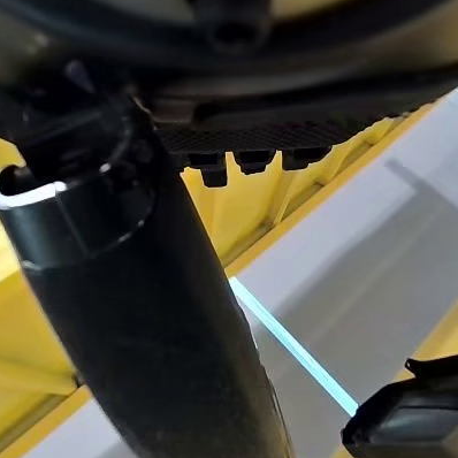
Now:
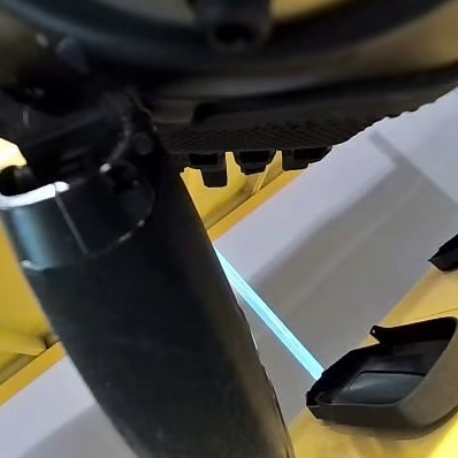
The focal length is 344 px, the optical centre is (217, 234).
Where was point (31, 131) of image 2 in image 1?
on the gripper
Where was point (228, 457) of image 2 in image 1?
on the gripper
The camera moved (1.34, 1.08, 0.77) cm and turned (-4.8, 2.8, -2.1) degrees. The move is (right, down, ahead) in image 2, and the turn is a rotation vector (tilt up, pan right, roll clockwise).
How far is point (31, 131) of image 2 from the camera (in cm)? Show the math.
Same point in image 1: it moves with the camera, so can't triangulate
Estimated depth ≈ 5.7 cm
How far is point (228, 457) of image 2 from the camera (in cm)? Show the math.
Same point in image 1: it moves with the camera, so can't triangulate
Estimated depth ≈ 8.1 cm
